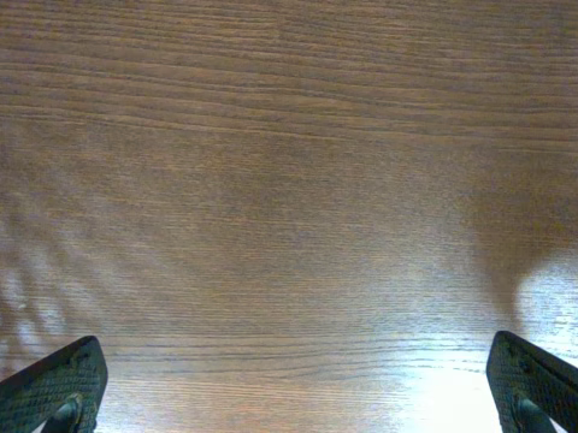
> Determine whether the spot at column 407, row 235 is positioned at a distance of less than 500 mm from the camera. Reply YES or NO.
YES
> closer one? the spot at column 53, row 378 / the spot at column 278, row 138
spot at column 53, row 378
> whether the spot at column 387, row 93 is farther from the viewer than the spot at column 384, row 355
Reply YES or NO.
NO
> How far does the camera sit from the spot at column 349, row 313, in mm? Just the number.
263
